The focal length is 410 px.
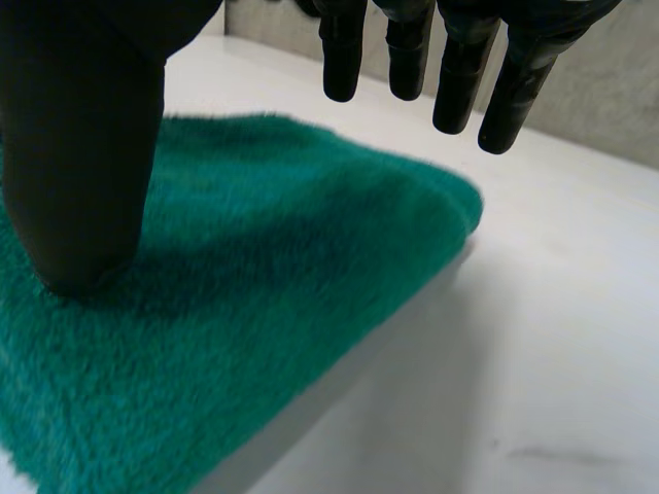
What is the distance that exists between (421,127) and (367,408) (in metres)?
0.39

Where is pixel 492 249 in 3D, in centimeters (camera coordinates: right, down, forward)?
(10.4, 0.4, 25.3)

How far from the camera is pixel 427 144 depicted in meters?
0.41

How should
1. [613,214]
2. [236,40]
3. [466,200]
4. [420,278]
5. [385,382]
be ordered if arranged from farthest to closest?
[236,40] → [613,214] → [466,200] → [420,278] → [385,382]

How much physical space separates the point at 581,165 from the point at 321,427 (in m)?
0.46

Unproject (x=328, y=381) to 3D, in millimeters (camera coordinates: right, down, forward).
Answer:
(1, 52, 154)

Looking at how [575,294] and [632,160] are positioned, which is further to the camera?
[632,160]

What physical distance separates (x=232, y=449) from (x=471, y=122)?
0.52m

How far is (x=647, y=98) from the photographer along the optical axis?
1.576 feet

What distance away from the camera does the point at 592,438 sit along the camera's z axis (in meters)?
0.15

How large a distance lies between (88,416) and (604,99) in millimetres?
619

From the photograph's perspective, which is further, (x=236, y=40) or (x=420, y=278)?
(x=236, y=40)

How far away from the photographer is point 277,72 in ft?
1.96

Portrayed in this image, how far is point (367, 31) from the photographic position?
2.206 ft

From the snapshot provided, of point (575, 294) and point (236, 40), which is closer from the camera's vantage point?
point (575, 294)

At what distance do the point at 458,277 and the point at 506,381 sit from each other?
0.07 metres

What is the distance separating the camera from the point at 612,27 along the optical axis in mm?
478

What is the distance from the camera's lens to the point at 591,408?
0.16 meters

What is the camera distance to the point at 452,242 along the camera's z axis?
8.31 inches

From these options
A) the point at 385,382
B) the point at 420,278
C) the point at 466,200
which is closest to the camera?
the point at 385,382

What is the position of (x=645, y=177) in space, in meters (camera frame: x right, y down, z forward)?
(0.362, -0.075, 0.456)

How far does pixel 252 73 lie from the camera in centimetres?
56.0

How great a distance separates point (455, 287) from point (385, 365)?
0.07m
